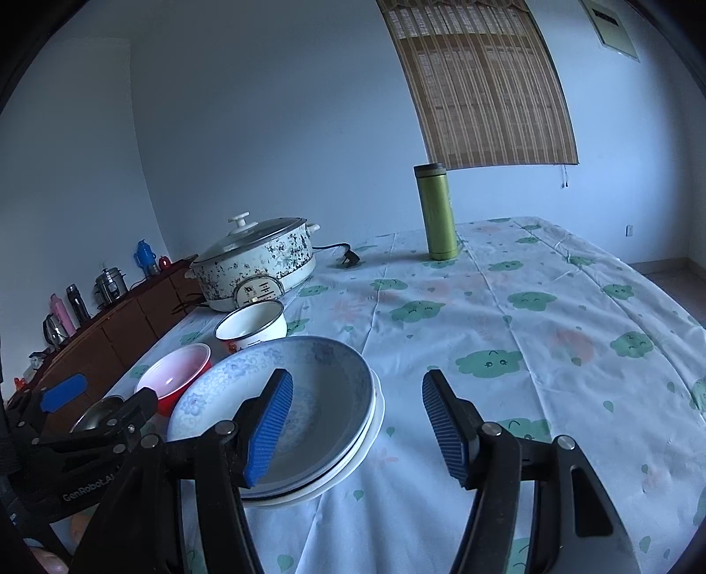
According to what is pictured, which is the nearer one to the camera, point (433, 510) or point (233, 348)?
point (433, 510)

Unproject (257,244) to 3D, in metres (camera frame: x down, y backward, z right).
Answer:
(-0.108, -0.461, -0.177)

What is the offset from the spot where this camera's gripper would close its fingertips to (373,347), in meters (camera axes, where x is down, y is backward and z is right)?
(0.013, -0.176, 0.019)

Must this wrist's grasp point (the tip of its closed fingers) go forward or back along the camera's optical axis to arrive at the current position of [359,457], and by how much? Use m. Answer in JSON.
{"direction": "forward", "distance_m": 0.021}

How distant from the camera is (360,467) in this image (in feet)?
0.571

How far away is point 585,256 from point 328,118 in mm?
1765

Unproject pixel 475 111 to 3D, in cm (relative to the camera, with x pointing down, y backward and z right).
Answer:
(-128.7, -133.8, 80.1)

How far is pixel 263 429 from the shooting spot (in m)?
0.080

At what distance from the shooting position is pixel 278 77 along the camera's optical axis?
55.20 inches

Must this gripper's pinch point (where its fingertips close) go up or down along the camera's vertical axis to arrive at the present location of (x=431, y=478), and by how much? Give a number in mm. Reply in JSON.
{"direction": "down", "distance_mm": 82}

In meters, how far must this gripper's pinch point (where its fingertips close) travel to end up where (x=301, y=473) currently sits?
0.067

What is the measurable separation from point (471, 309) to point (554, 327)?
111 mm

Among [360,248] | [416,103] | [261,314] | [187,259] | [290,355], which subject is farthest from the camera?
[187,259]

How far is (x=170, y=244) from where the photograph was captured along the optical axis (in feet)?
7.443

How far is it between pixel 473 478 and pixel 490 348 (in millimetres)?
214

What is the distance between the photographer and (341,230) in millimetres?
1913

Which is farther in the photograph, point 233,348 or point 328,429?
point 233,348

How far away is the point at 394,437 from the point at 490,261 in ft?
1.230

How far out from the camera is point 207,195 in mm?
1955

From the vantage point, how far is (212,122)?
1625 millimetres

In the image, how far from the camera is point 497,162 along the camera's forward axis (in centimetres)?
147.6

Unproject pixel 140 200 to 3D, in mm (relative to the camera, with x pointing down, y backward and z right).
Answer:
(-1040, -1923, -2161)

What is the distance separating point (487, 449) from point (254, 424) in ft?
0.242

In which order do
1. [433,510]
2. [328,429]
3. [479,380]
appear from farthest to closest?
[479,380], [328,429], [433,510]

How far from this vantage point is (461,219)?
5.596 ft

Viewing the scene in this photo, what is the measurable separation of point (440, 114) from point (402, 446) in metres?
1.913

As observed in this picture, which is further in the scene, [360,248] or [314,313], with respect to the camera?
[360,248]
